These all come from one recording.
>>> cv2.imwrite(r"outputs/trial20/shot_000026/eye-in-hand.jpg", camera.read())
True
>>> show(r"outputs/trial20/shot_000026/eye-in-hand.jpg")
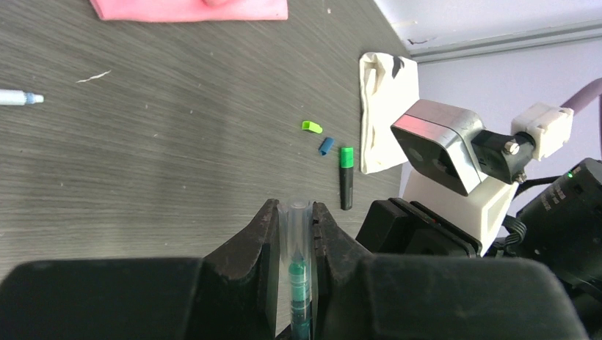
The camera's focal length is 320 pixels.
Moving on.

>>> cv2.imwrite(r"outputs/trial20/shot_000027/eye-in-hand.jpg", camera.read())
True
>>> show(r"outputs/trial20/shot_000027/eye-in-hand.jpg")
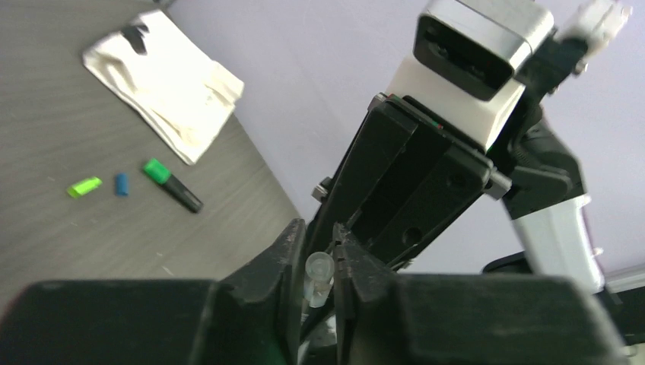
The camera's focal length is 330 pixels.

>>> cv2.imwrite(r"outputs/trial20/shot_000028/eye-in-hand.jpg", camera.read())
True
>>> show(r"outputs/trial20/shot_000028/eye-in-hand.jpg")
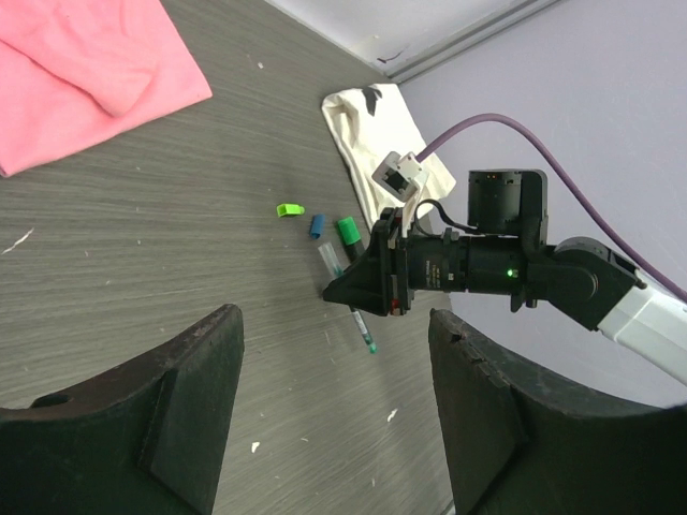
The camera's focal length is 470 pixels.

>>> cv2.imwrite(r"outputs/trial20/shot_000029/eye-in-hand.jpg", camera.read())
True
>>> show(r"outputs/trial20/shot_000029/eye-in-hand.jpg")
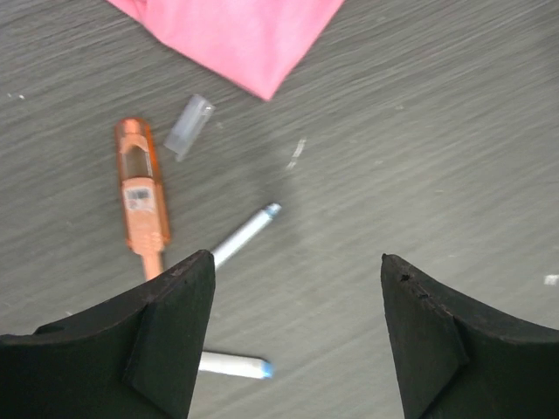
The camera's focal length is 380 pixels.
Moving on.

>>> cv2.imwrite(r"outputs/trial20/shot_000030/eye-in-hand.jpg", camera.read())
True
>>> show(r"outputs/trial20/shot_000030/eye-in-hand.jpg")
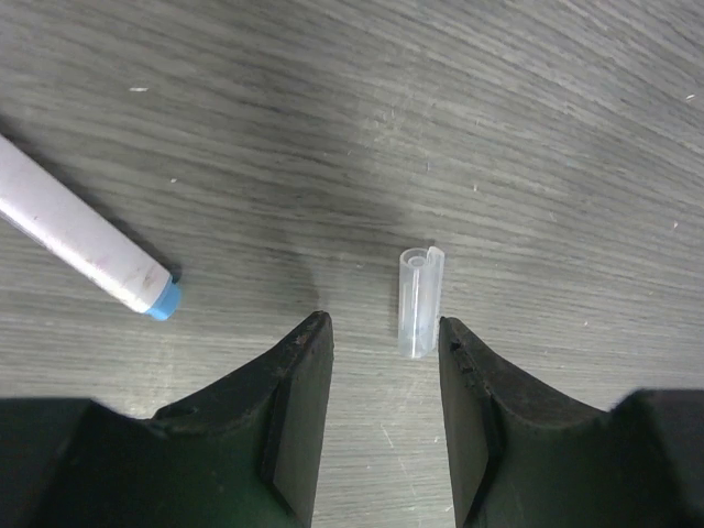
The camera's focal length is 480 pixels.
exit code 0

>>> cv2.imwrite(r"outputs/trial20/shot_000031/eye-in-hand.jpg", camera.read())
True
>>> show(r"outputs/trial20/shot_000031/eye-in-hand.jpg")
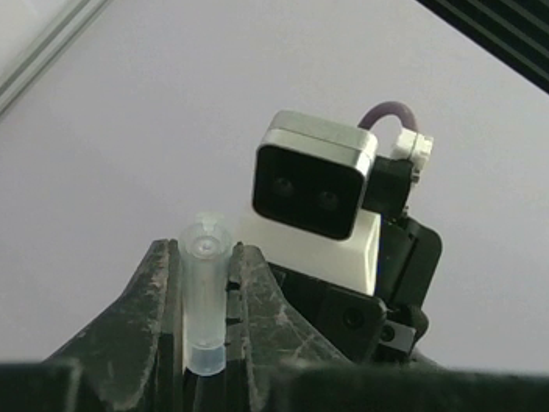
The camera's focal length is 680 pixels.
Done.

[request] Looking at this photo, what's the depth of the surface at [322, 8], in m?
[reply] About 0.896 m
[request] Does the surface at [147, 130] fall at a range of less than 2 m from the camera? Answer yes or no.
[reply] Yes
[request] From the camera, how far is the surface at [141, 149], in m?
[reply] About 0.863 m
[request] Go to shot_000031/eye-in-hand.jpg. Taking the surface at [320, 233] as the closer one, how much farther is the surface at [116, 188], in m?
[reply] About 0.584 m
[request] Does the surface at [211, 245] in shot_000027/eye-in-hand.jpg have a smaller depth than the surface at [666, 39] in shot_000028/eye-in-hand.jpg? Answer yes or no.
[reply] Yes
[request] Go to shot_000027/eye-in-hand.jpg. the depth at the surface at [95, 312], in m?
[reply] About 0.032 m
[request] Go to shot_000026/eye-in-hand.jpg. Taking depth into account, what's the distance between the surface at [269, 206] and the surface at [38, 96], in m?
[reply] About 0.175 m
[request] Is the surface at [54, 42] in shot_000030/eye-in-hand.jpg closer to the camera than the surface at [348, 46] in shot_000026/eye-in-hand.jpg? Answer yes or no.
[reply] Yes
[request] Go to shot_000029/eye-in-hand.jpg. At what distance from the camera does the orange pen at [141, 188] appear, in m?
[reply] About 0.242 m
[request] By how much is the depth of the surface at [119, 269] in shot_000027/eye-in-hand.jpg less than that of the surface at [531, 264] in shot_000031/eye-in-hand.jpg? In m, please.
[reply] 0.448 m
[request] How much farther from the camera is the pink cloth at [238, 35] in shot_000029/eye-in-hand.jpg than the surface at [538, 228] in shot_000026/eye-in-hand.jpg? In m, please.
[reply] 0.058 m
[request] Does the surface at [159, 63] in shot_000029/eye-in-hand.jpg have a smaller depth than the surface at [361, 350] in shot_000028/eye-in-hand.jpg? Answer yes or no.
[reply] Yes
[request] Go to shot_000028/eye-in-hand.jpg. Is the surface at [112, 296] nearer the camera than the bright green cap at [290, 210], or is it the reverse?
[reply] The surface at [112, 296]
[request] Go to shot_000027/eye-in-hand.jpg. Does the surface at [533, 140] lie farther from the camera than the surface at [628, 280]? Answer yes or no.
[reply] No
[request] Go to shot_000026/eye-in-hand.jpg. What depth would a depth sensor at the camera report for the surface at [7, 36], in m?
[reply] About 0.189 m
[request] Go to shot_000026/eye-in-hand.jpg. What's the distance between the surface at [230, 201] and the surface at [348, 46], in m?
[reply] About 0.343 m
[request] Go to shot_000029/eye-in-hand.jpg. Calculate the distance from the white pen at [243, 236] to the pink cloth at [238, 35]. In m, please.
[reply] About 0.131 m
